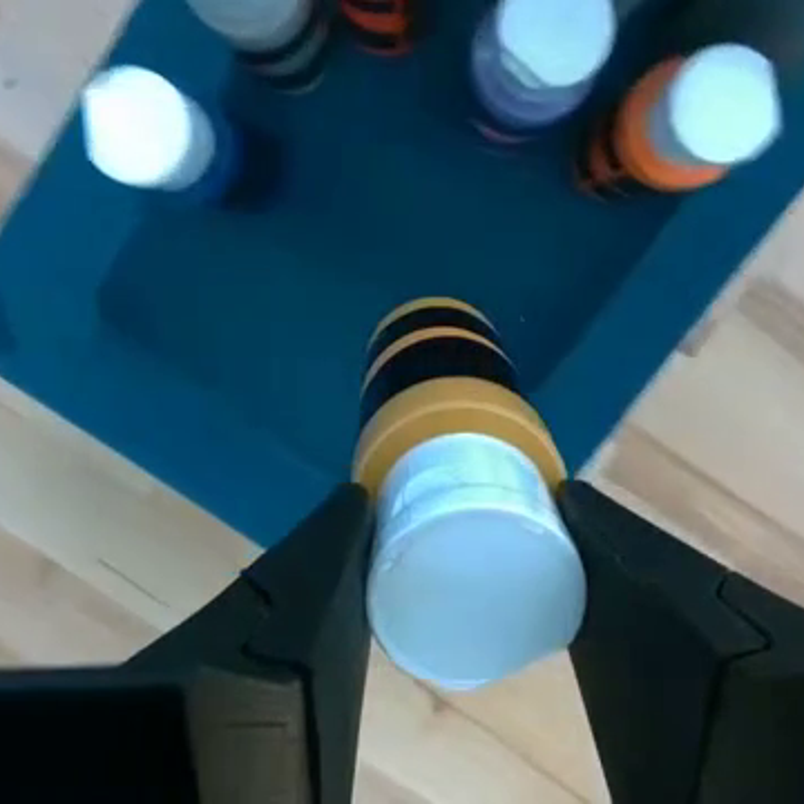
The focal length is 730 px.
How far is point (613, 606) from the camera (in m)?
0.08
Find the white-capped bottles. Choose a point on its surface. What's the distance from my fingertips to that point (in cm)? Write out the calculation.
Where the fingertips would meet: pixel (481, 520), depth: about 10.9 cm
White-capped bottles: pixel (135, 128), depth: about 17.3 cm
Ahead = object depth - fingertip depth = 17.3 - 10.9 = 6.4 cm
Right of the fingertips: about -7.6 cm
Down from the fingertips: about -8.2 cm
Straight-line distance = sqrt(ahead^2 + right^2 + down^2) = sqrt(6.4^2 + (-7.6)^2 + (-8.2)^2) = 12.9 cm
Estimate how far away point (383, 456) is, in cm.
10.7
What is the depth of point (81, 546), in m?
0.31
